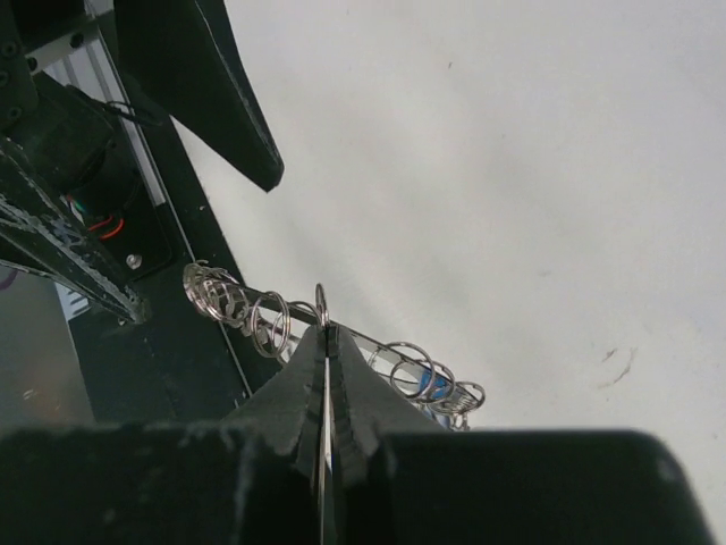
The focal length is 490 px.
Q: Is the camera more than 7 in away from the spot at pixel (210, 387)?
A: Yes
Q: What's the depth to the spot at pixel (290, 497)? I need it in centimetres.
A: 4.9 cm
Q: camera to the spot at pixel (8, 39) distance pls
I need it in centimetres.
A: 13.7 cm
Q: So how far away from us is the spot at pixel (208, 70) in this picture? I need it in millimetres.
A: 153 mm
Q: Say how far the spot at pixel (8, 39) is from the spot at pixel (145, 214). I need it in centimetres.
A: 33.6 cm
